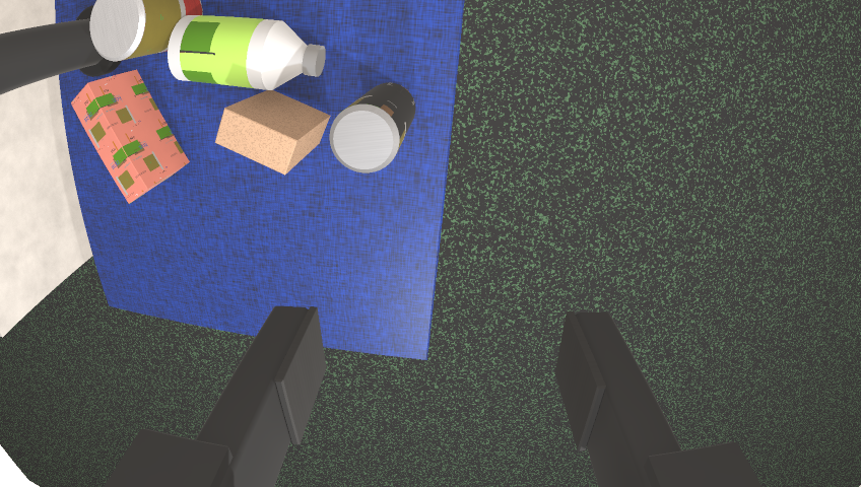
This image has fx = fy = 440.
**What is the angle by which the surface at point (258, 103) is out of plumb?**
0 degrees

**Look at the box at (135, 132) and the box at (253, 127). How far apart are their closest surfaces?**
0.115 m

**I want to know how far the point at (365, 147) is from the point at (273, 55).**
0.138 m

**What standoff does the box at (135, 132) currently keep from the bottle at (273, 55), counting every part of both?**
0.076 m

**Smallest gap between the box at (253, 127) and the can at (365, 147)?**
0.036 m

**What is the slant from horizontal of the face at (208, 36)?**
29 degrees

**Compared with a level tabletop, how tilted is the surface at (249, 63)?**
9 degrees

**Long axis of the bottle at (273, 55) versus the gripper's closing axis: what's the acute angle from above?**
11 degrees

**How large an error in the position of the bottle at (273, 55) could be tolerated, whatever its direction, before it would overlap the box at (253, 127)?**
0.006 m

